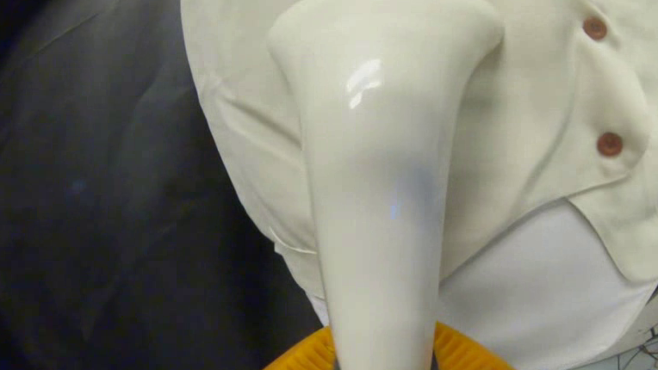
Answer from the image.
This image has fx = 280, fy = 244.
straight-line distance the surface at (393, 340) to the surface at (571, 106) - 14.5 cm.
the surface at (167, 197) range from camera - 31.1 cm.
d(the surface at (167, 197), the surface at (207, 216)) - 6.2 cm.
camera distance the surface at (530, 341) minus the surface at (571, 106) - 7.0 cm.
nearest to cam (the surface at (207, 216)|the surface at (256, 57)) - The surface at (256, 57).
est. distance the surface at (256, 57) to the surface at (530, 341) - 33.2 cm.
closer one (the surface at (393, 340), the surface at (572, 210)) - The surface at (393, 340).
